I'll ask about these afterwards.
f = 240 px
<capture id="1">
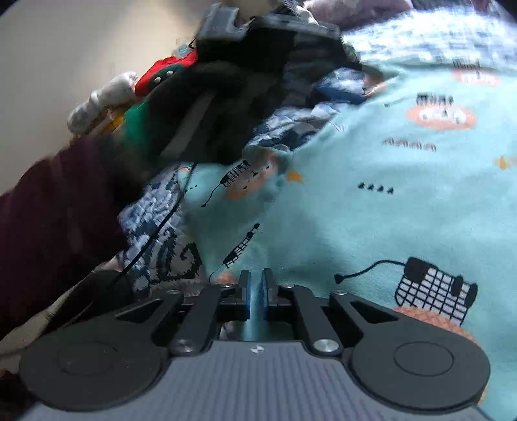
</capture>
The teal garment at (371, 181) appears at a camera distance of 0.144 metres.
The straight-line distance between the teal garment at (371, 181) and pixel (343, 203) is 0.025 metres.
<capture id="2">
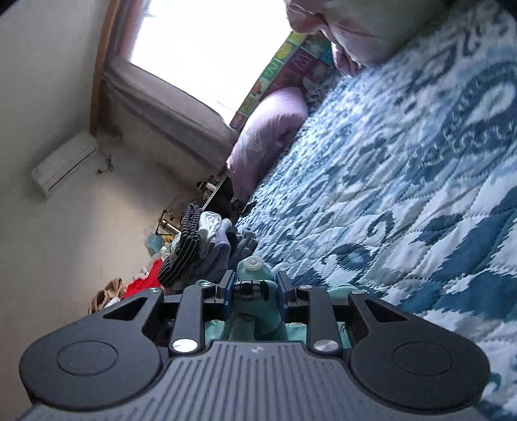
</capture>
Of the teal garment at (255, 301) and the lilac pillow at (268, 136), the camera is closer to the teal garment.
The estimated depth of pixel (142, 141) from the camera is 2.195 metres.
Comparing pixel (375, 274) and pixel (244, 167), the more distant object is pixel (244, 167).
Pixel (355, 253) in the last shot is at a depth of 0.237 metres.
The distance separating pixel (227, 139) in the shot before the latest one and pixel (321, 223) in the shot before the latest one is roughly 0.101 metres.
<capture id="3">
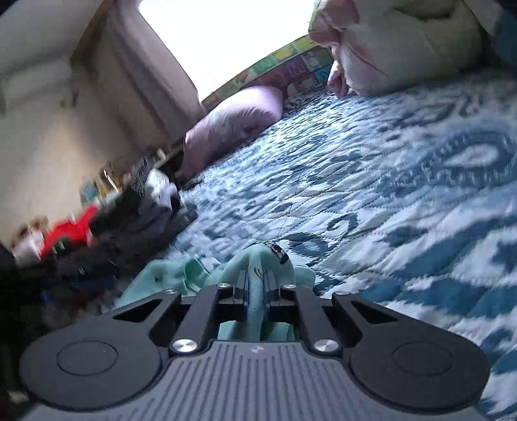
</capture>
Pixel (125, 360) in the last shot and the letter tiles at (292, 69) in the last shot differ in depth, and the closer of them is pixel (125, 360) in the last shot.
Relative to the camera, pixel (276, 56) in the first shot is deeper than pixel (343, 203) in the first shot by 0.031 metres.
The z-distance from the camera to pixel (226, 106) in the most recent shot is 1.256 metres.
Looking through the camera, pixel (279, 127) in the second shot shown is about 1.167 metres away.
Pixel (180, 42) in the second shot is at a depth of 1.454 metres.
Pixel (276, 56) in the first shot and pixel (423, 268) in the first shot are 0.196 metres apart.
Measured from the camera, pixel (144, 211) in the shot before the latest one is 2.126 metres away.
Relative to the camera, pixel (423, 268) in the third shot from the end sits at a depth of 0.091 metres.
